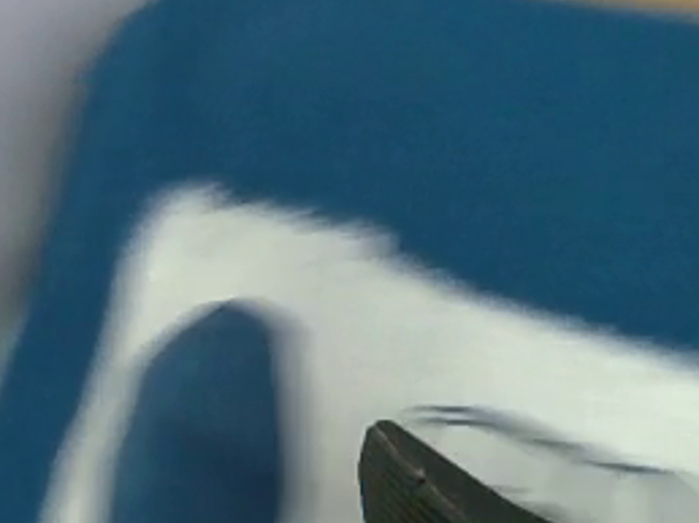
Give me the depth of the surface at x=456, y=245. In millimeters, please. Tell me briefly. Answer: Close to 224 mm.
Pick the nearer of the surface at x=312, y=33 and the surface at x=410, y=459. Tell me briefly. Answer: Should be the surface at x=410, y=459.
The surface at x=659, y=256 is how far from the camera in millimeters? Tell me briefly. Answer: Somewhere near 210 mm.
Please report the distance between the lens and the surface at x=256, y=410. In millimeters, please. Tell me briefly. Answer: Approximately 234 mm.
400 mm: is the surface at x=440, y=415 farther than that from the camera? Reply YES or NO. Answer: NO.
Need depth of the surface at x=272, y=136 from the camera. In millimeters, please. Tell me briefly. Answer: 245 mm from the camera.
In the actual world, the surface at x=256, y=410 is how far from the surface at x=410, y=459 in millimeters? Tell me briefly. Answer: Looks like 110 mm.
